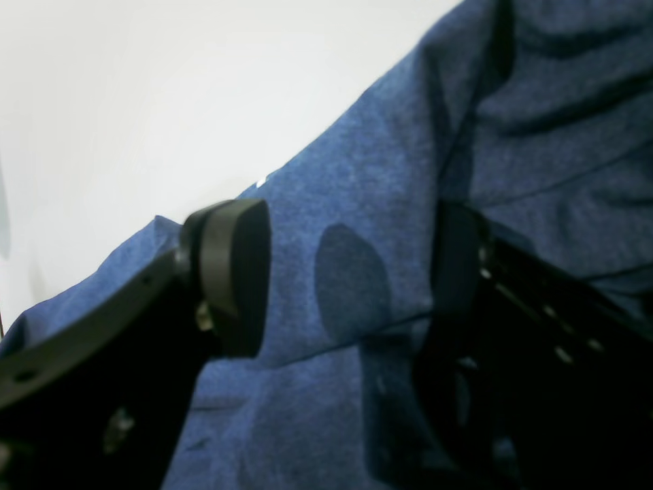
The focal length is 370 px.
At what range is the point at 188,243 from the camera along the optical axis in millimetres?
82

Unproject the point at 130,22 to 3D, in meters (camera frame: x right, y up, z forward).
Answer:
(-0.136, 0.155, 0.274)

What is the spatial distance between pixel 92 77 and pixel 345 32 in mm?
251

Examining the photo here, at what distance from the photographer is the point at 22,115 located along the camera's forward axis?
425mm

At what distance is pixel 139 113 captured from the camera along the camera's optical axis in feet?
0.891

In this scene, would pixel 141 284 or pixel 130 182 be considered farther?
pixel 130 182

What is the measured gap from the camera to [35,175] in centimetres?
40.9

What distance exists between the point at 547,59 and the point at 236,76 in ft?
0.528

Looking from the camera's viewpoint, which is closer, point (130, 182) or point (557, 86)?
point (557, 86)

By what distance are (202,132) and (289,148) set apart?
0.073 meters

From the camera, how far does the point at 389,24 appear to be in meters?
0.147

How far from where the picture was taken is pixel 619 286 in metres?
0.090

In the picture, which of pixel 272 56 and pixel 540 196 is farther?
pixel 272 56

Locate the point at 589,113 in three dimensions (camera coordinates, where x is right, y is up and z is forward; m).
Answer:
(0.069, 0.035, 0.091)

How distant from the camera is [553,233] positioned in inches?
3.89

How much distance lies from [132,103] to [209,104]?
0.296ft

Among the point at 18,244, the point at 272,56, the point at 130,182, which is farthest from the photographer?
the point at 18,244

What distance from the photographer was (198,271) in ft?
0.268

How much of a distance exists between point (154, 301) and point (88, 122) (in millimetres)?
320

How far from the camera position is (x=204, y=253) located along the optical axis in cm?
8.1

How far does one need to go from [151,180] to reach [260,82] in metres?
0.118

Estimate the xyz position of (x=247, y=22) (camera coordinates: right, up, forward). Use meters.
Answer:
(-0.041, 0.116, 0.199)

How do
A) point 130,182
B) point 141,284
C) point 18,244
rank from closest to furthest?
point 141,284 → point 130,182 → point 18,244
